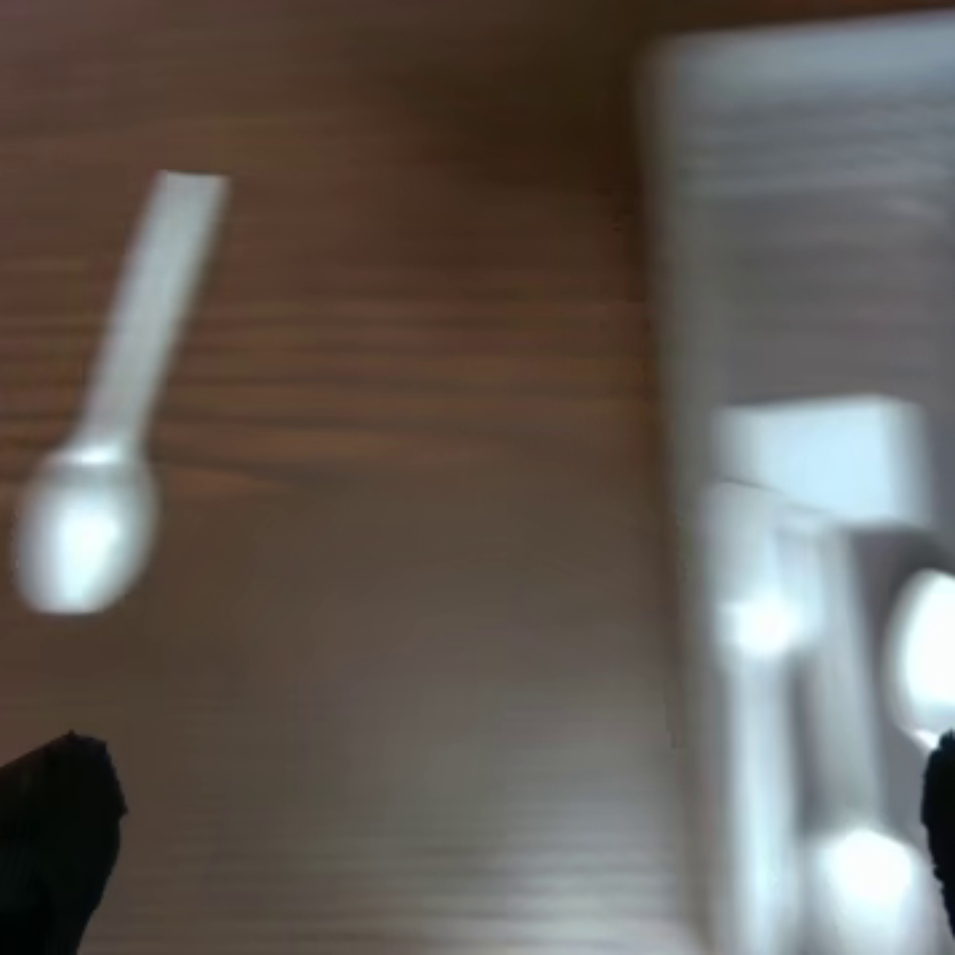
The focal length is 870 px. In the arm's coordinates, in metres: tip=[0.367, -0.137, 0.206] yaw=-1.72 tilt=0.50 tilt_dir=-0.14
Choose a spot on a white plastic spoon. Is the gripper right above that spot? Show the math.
White plastic spoon: at (91, 500)
Going straight down, the gripper lands at: (513, 600)
Error right in the picture ≈ -0.152 m
Error up in the picture ≈ 0.034 m
Picture right, in the arm's axes = (cos(yaw), sin(yaw)) = (cos(-1.72), sin(-1.72)) = (-0.149, -0.989)
Picture up, in the arm's axes = (-sin(yaw), cos(yaw)) = (0.989, -0.149)
Move = error right × picture right + error up × picture up = -0.152 × (-0.149, -0.989) + 0.034 × (0.989, -0.149) = (0.056, 0.145) m
New position = tip + move = (0.367, -0.137) + (0.056, 0.145) = (0.423, 0.008) m
Length of the move = √(0.056² + 0.145²) = 0.155 m
Lined up (within 0.02 m)? 0.155 ≥ 0.02, so no
